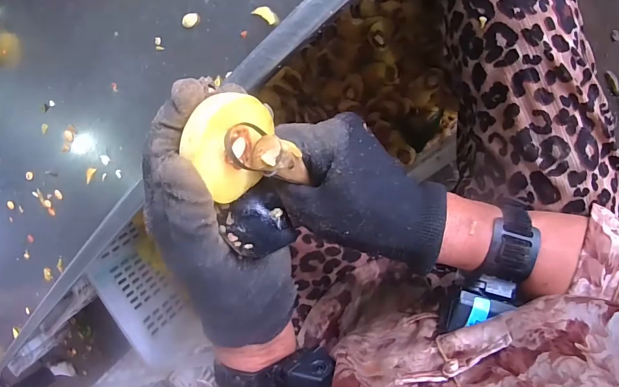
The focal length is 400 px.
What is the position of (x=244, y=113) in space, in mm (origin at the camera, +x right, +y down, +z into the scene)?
(-37, -46, 226)

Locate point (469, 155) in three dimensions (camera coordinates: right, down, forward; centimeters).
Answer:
(14.2, -3.4, 33.3)

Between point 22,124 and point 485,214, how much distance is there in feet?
1.94

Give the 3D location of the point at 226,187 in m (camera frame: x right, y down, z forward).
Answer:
(-0.049, -0.003, 0.234)

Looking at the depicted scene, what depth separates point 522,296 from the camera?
24.6cm

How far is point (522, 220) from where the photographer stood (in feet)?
0.78

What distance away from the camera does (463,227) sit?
23.9 centimetres

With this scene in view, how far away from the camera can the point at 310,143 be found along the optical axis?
0.784 ft

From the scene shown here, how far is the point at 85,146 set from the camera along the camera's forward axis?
442 mm

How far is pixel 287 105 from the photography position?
569mm

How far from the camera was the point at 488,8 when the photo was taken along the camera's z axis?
0.24 meters

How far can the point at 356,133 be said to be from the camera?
0.24m

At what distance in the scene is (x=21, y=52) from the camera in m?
0.43

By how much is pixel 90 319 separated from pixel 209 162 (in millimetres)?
1365
